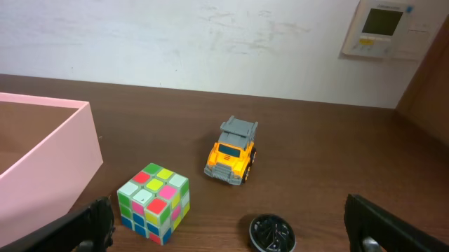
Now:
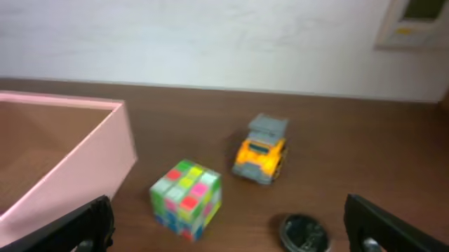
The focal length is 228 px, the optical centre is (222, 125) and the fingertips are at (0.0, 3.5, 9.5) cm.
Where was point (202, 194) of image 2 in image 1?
[171, 196]
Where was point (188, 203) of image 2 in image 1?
[156, 205]
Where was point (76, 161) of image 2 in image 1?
[35, 163]
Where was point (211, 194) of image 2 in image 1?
[180, 197]
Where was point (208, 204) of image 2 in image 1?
[177, 207]
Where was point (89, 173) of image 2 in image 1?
[49, 176]
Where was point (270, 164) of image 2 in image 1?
[240, 166]
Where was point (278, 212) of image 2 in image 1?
[247, 213]
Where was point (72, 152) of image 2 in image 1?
[30, 153]
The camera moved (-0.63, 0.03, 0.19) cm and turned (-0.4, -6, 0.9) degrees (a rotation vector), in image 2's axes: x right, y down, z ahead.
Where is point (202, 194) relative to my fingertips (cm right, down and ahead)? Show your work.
Match in image 1: (171, 196)
Lens distortion: small
Corrected for the turn = (171, 196) rotated by (0.4, 6, -0.9) degrees = (197, 194)
Shift in x = 197 - 202 = -5 px, too small to triangulate
Depth ≈ 24.2 cm
Right of the camera = (x - centre x) × depth / focal length = (202 - 222) × 24.2 / 228 = -2.1 cm
Down from the camera = (y - centre y) × depth / focal length = (194 - 125) × 24.2 / 228 = 7.3 cm
Offset = (right, down, depth) - fingertips = (-2.1, 7.3, 24.2) - (0.0, 3.5, 9.5) = (-2.1, 3.8, 14.7) cm
Would closing now pinch that exact spot? no
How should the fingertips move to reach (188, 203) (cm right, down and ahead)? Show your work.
Match in image 1: (156, 205)
Lens distortion: small
Corrected for the turn = (156, 205) rotated by (0.4, 6, -0.9) degrees = (183, 202)
Shift in x = 183 - 188 = -5 px, too small to triangulate
Depth ≈ 23.2 cm
Right of the camera = (x - centre x) × depth / focal length = (188 - 222) × 23.2 / 228 = -3.5 cm
Down from the camera = (y - centre y) × depth / focal length = (203 - 125) × 23.2 / 228 = 7.9 cm
Offset = (right, down, depth) - fingertips = (-3.5, 7.9, 23.2) - (0.0, 3.5, 9.5) = (-3.5, 4.4, 13.7) cm
Would closing now pinch that exact spot? no
